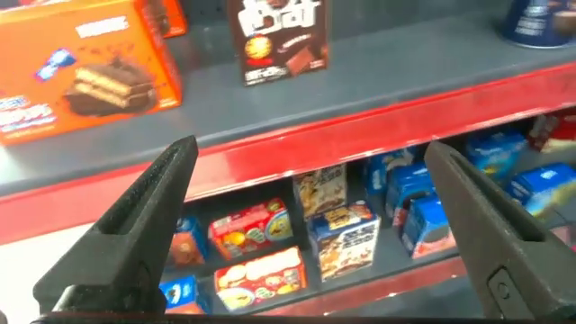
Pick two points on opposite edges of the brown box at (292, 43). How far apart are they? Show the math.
Real size ≈ 8.8 cm
Opposite edges: (235, 43), (327, 43)
Size in pixels = 327 − 235 = 92 px
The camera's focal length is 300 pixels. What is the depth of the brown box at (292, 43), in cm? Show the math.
Distance = focal length × real size / size in pixels = 300 × 8.8 / 92 = 28.7 cm
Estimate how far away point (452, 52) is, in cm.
30.8
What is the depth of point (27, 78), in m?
0.24
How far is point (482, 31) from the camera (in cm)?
33.3
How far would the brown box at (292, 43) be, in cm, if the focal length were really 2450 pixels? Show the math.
Distance = focal length × real size / size in pixels = 2450 × 8.8 / 92 = 234.3 cm
